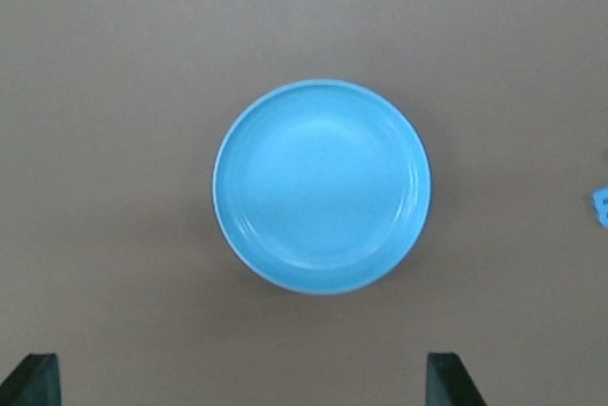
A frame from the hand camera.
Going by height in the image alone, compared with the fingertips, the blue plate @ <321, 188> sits higher.
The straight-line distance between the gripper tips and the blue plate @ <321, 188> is 16.7 inches.
